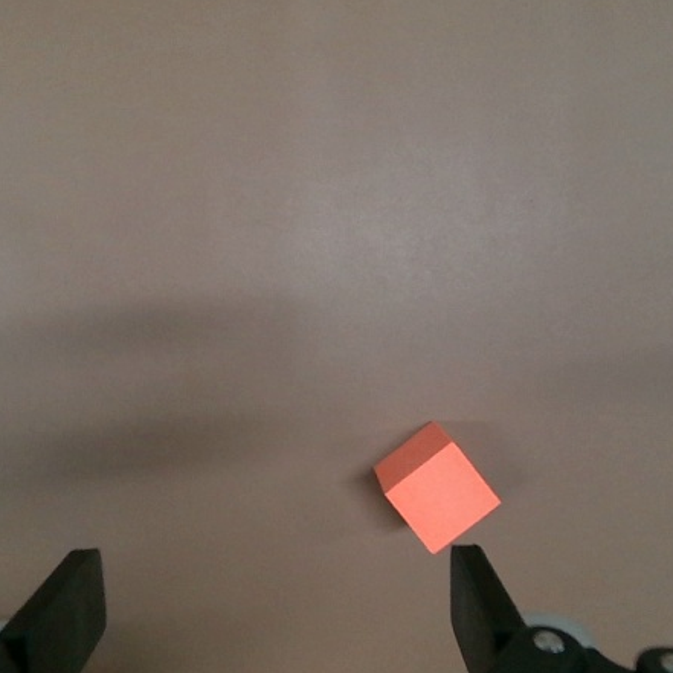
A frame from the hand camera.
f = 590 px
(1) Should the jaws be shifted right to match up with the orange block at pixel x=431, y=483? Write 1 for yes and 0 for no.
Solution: 1
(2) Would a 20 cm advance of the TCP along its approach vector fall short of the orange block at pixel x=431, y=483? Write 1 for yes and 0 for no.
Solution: 1
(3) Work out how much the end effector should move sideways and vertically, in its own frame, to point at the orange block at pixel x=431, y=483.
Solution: right: 9.4 cm / down: 7.1 cm
